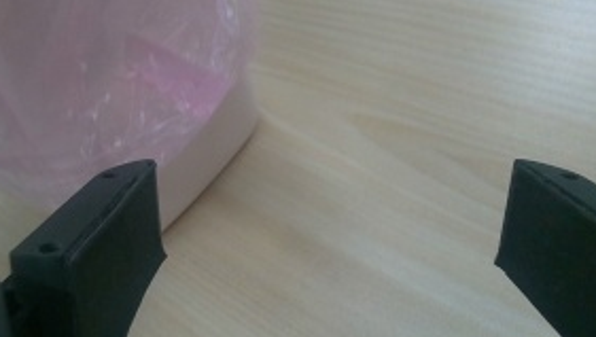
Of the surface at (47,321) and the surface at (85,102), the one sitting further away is the surface at (85,102).
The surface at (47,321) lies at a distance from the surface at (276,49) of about 22.3 cm.
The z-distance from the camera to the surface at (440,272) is 17.1 cm.
